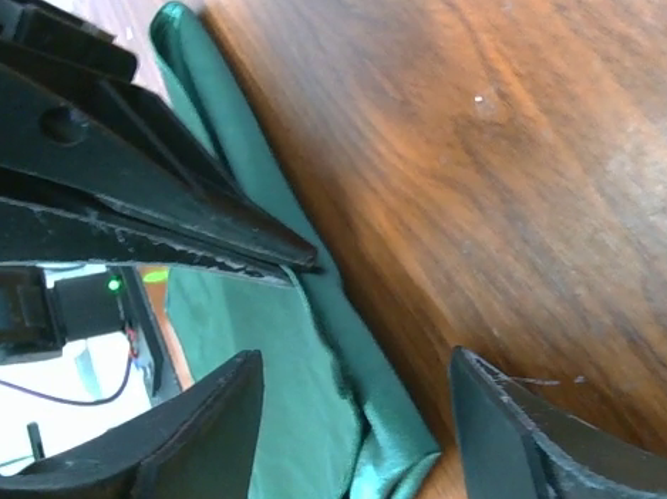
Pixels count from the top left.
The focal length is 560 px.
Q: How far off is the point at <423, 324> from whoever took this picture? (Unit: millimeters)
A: Approximately 161 millimeters
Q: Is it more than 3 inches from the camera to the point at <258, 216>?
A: Yep
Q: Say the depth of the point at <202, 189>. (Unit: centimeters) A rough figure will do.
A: Approximately 16 centimeters
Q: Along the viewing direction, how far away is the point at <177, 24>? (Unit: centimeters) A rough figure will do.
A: Approximately 27 centimeters
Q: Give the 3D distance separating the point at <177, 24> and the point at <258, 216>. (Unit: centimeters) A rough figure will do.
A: Approximately 15 centimeters
